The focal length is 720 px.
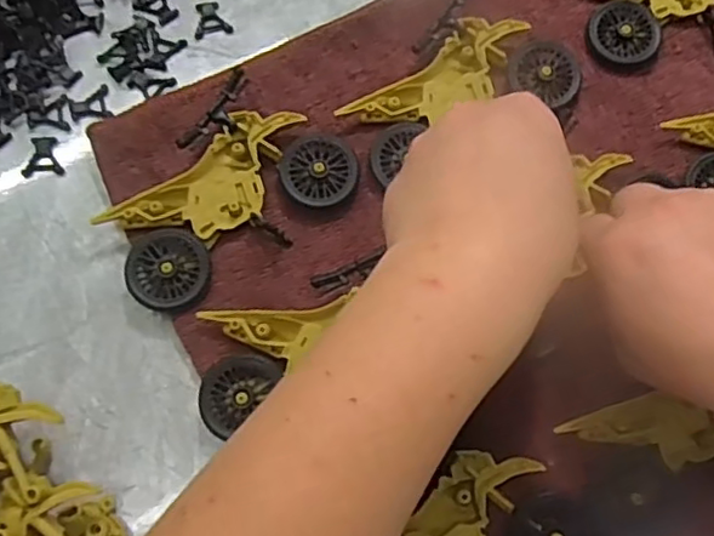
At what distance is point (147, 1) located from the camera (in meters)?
0.394

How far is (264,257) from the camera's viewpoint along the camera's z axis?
34.2 cm

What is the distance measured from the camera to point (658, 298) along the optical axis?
253 mm

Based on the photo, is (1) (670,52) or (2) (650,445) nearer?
(2) (650,445)

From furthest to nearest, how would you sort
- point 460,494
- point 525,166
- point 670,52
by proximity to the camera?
1. point 670,52
2. point 460,494
3. point 525,166

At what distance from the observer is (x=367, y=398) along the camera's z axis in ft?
0.680

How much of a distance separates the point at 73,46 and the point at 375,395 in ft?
0.918

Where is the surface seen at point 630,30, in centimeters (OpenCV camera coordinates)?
(14.3, -12.3, 37.3)

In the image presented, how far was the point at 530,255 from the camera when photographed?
231mm

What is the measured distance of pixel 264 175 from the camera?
350 mm

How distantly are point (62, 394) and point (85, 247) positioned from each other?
0.070 m

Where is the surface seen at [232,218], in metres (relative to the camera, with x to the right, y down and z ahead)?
(-0.059, -0.023, 0.343)

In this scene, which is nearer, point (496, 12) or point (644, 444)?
point (644, 444)

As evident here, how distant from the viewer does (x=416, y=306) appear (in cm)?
21.8

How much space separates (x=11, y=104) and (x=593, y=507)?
33.8 centimetres

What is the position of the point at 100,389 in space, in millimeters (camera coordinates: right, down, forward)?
(-116, 55, 329)

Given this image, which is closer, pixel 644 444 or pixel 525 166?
pixel 525 166

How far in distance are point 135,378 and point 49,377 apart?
38 mm

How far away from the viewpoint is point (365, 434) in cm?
20.5

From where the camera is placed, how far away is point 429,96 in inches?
14.27

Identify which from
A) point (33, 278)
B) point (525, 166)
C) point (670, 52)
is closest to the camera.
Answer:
point (525, 166)

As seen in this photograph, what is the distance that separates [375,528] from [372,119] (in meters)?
0.210

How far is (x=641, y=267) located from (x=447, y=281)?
0.085 m
